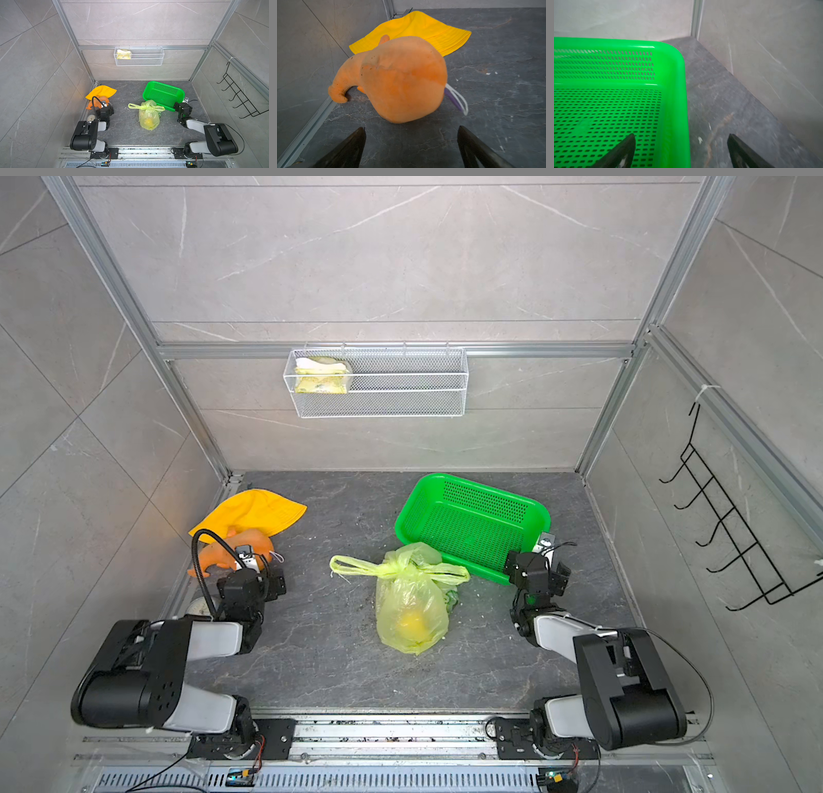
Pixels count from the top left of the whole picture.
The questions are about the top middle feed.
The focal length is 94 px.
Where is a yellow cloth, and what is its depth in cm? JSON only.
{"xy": [415, 28], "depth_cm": 23.8}
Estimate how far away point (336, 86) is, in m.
0.173
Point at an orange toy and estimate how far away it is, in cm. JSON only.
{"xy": [401, 81], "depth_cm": 9.1}
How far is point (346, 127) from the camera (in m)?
0.154
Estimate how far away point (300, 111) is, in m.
0.192
